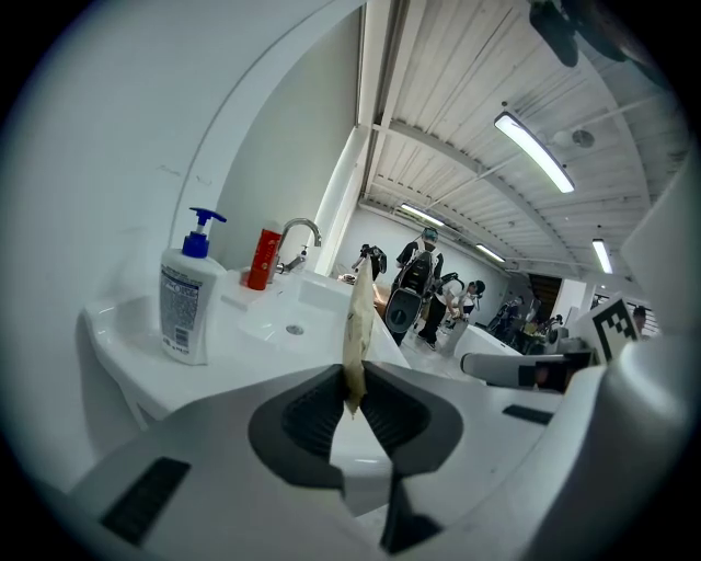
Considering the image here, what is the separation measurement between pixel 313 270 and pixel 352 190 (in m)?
1.93

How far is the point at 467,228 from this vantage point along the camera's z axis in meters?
3.61

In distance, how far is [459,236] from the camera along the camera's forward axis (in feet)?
13.17

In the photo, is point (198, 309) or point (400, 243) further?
point (400, 243)

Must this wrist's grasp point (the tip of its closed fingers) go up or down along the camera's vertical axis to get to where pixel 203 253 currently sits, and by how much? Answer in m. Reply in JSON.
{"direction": "up", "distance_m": 0.086}

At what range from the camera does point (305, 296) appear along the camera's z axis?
0.85m

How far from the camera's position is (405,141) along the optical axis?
6.588 ft

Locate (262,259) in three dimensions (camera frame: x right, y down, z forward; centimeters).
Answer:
(-25.2, -6.3, 44.2)

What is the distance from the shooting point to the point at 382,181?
3.44 metres

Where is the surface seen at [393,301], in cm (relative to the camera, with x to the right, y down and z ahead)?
(46.9, 22.5, 173.0)

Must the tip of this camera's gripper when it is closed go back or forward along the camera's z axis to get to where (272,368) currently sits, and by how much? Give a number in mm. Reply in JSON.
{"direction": "forward", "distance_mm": 117}

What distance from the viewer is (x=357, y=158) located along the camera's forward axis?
68.56 inches

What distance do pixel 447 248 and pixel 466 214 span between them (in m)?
1.04

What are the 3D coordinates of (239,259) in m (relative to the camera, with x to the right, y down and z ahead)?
(-0.504, -0.100, 0.670)

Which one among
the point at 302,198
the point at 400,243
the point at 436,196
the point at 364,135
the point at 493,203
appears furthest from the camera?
the point at 400,243

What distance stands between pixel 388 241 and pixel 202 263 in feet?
14.09

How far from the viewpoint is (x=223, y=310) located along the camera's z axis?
311mm

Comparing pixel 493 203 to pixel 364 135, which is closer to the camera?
pixel 364 135

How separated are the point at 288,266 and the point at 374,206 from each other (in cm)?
406.5

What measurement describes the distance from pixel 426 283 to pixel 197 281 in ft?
6.21

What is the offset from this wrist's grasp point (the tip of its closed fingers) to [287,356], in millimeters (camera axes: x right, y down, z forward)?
(-122, 86, 168)

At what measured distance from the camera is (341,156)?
167.0 centimetres

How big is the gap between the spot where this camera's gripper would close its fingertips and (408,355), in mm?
2355

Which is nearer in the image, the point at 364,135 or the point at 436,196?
the point at 364,135

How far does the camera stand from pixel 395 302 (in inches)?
68.04

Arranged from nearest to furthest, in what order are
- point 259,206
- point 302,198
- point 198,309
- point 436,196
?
point 198,309 → point 259,206 → point 302,198 → point 436,196

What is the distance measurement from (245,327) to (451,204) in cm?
436.5
